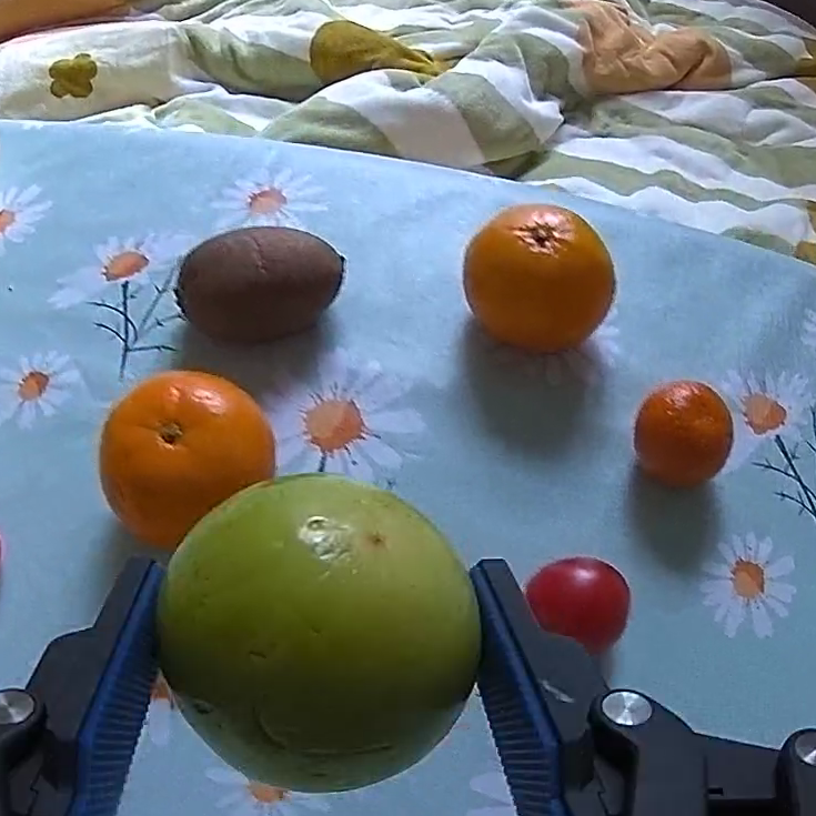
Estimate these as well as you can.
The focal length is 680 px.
Along the viewing direction, how far away is the kiwi? Roughly is fine. Don't use digits. -> Twenty-five centimetres.
Along the viewing direction, how far away is the daisy tablecloth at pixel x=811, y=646? Roughly is fine. Don't use digits. -> Eighteen centimetres.
is the kiwi thinner than 9 centimetres across -> Yes.
